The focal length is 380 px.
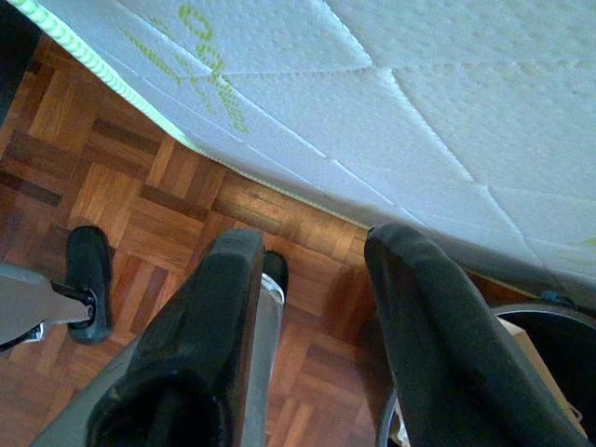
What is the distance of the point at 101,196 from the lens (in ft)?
2.24

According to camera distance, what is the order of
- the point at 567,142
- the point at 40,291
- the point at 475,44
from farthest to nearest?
the point at 40,291 > the point at 567,142 > the point at 475,44

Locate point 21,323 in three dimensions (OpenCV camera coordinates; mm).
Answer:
(-336, 127, 457)

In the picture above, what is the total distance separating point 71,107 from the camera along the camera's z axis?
682mm

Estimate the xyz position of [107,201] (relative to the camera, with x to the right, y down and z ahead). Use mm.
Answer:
(-346, -32, 682)

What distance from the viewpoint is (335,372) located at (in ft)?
2.23

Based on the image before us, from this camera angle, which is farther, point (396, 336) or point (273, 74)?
point (273, 74)

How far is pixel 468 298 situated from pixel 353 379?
676 mm

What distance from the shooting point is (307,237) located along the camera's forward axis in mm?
674

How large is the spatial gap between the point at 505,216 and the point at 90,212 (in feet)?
2.22

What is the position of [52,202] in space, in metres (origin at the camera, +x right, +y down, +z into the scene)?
(-0.449, -0.030, 0.686)

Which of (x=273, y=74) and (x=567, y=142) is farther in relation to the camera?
(x=273, y=74)

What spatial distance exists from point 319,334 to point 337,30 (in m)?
0.62

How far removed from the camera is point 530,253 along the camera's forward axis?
0.29 metres

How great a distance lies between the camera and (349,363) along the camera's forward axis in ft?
2.23

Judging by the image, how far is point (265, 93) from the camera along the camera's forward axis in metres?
0.20

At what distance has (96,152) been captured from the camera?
68.3 centimetres

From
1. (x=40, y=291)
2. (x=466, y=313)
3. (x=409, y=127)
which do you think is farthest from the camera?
(x=40, y=291)

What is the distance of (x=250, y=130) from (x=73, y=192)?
528mm

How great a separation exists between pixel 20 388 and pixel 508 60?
895 millimetres

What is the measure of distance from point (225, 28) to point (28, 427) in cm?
84.1

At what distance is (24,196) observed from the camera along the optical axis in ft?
2.25
